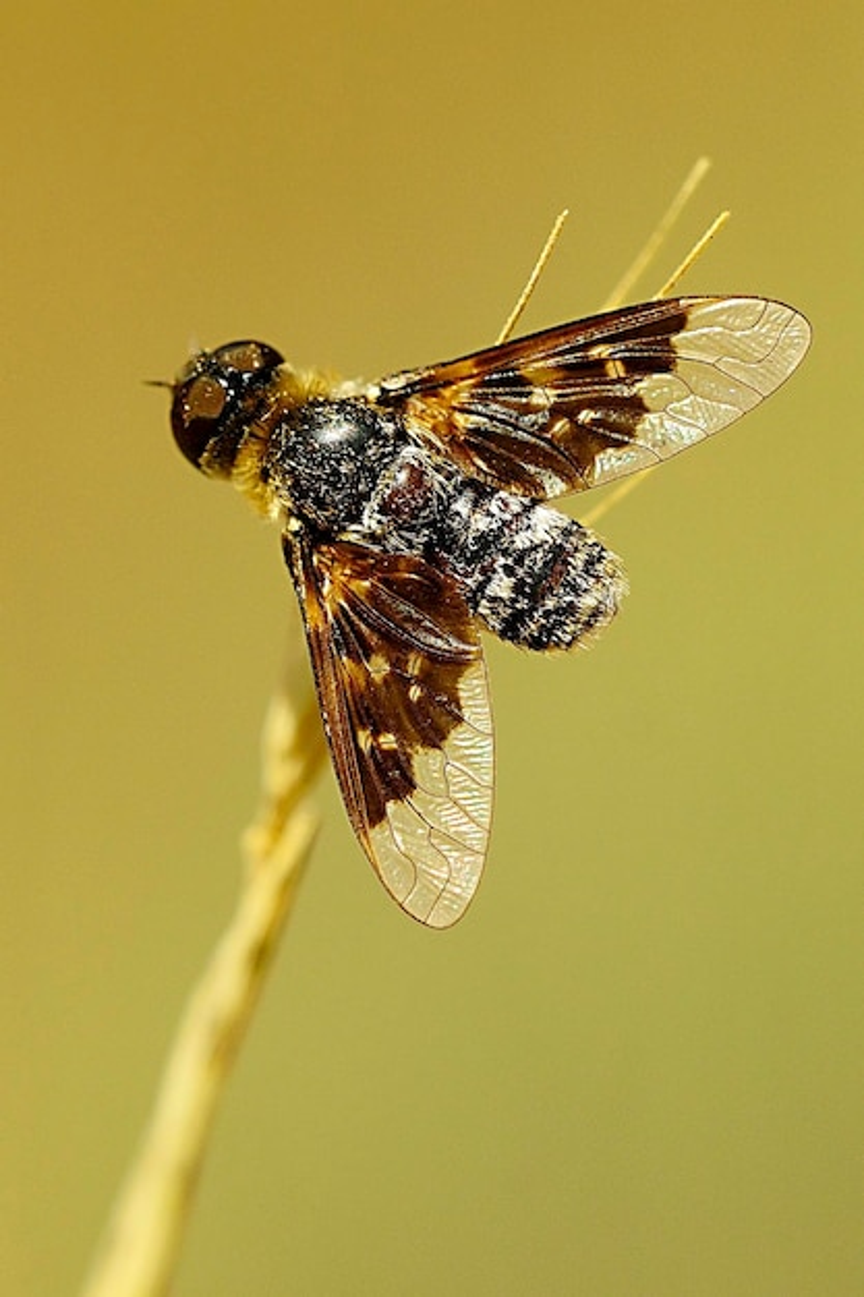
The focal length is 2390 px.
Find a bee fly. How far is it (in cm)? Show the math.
Pixel: (458, 533)
Opposite edges: (328, 738), (645, 303)
Apparent size = √((645 − 328)² + (738 − 303)²) = 538 px
Actual size ≈ 1.1 cm
Depth = focal length × actual size / apparent size = 2390 × 1.1 / 538 = 4.9 cm
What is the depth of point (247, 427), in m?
0.051
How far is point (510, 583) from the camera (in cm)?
5.0
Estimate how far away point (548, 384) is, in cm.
5.3
